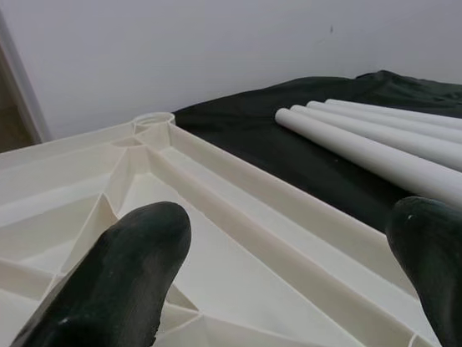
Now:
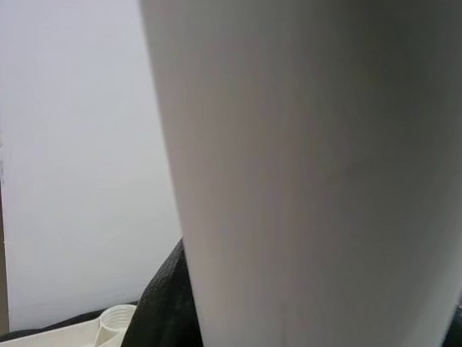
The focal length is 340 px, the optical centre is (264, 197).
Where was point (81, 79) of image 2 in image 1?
out of view
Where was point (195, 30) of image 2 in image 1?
out of view
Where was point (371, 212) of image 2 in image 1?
out of view
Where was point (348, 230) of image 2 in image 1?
out of view
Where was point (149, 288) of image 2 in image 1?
on the gripper
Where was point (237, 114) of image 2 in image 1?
out of view
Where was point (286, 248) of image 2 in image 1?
out of view
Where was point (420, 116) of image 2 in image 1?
out of view
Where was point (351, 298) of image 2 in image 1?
out of view
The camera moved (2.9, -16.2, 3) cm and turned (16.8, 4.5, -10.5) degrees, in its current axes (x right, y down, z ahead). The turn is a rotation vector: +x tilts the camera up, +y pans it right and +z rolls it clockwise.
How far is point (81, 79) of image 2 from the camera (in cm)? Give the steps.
Same point in image 1: out of view, so can't triangulate
Depth ≈ 40.8 cm
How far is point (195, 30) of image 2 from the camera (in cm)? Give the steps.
Same point in image 1: out of view, so can't triangulate
Depth ≈ 4.9 cm
